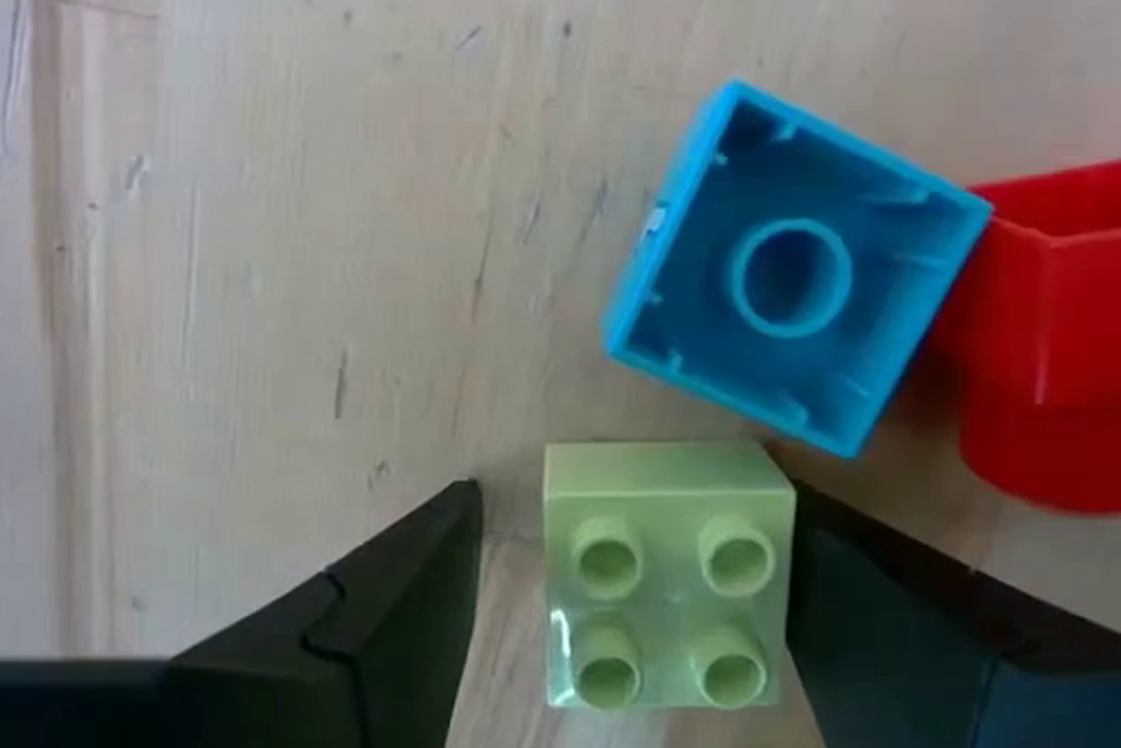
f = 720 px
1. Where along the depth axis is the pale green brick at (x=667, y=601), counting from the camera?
88 mm.
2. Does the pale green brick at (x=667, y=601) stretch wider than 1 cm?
Yes.
